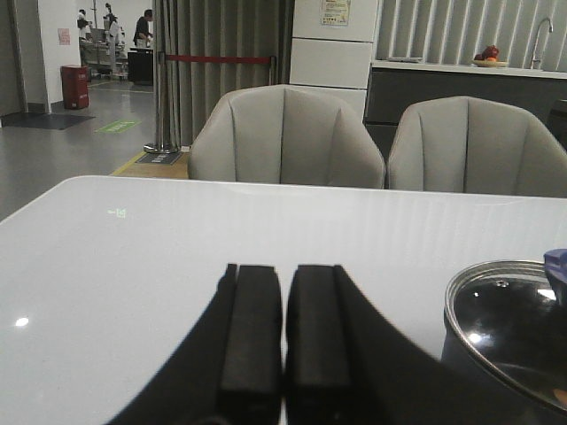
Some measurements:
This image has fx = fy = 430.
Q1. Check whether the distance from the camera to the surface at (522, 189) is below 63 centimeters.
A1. Nope

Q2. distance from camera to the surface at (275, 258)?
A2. Depth: 57.7 centimeters.

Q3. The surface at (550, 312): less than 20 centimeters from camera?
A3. Nope

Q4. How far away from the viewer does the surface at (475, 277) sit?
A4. Depth: 36.9 centimeters.

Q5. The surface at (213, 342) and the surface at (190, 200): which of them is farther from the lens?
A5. That's the surface at (190, 200).

